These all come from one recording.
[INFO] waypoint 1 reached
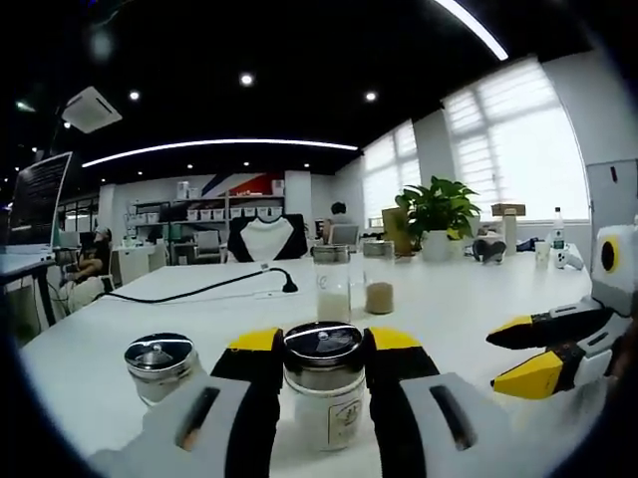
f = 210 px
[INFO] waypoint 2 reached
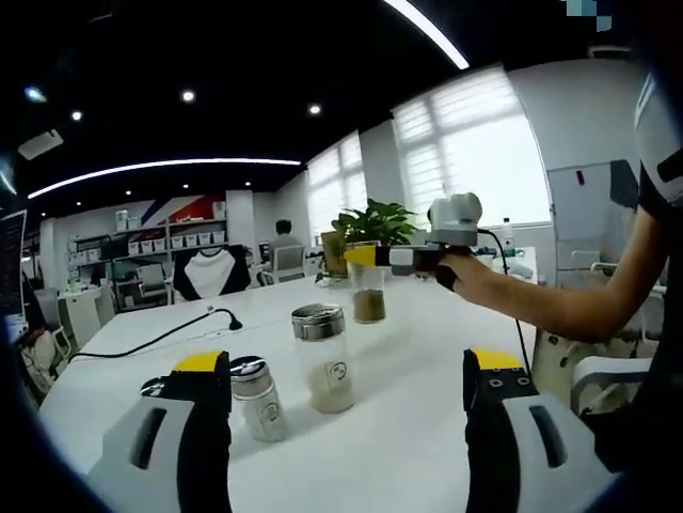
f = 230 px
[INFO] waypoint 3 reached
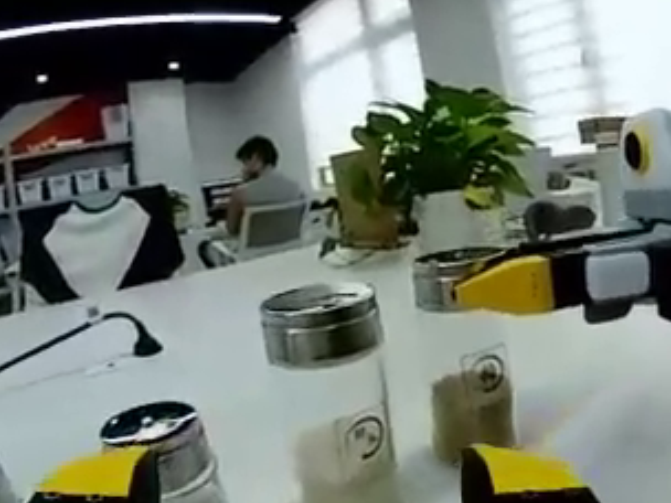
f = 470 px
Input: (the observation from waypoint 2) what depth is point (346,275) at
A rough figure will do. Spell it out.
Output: one hundred fourteen centimetres
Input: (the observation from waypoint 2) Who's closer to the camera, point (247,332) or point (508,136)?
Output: point (247,332)
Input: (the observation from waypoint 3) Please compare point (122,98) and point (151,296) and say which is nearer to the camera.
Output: point (151,296)
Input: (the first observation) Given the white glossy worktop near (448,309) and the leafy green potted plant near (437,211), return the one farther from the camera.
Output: the leafy green potted plant
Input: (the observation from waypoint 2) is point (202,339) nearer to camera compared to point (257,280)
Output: yes
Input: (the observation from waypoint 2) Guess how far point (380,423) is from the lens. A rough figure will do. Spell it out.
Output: eighteen centimetres
